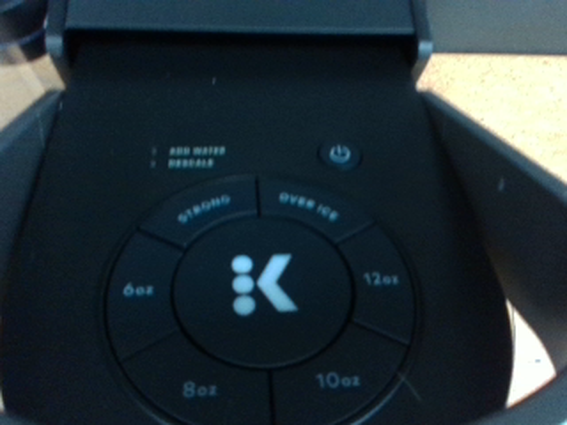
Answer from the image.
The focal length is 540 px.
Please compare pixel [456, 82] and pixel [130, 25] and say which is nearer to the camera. It's pixel [130, 25].
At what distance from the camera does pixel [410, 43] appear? That's 18.3 centimetres.
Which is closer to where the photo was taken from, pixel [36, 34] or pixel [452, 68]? Pixel [36, 34], it seems.
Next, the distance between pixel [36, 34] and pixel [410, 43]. About 13.1 centimetres, straight-line.
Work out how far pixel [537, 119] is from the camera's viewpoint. Approximately 53.3 centimetres.
